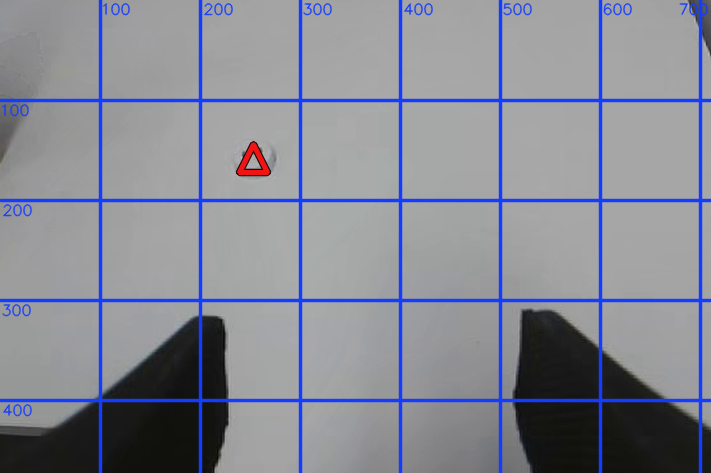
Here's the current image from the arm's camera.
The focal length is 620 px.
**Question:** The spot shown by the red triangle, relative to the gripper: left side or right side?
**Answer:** left

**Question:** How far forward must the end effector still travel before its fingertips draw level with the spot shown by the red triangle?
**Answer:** 12.8 in

